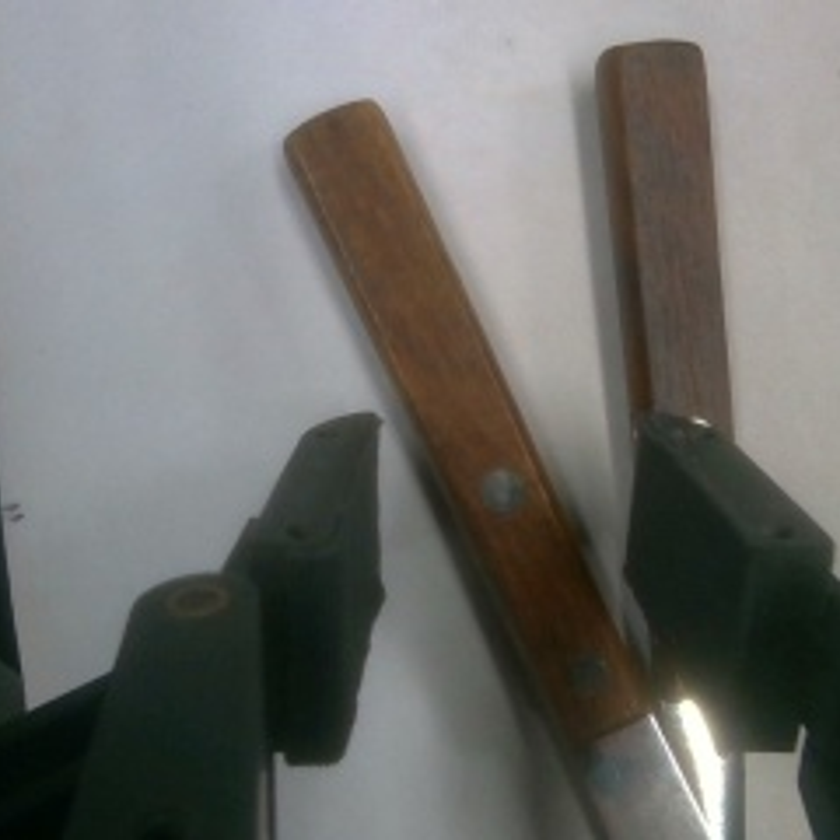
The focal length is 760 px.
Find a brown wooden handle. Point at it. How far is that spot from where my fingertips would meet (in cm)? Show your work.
Where the fingertips would meet: pixel (500, 465), depth ≈ 11.2 cm
Brown wooden handle: pixel (344, 155), depth ≈ 11.2 cm
Forward = object depth − fingertip depth = 11.2 − 11.2 = 0.0 cm
Right of the fingertips ≈ -2.3 cm
Down from the fingertips ≈ -4.5 cm
Straight-line distance = √(forward² + right² + down²) = √(0.0² + (-2.3)² + (-4.5)²) = 5.1 cm
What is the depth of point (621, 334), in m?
0.121
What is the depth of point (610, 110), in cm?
11.6
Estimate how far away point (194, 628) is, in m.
0.064
